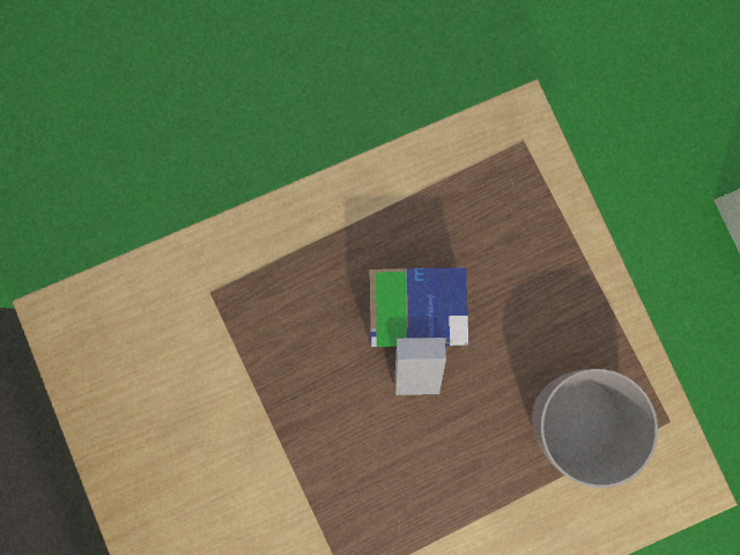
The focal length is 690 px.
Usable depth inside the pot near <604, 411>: 9.3 centimeters
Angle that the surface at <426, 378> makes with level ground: 63°
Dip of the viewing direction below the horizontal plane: 85°
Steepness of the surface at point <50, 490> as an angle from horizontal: 90°
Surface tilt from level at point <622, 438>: 80°
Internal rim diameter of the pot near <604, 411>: 12.9 centimeters
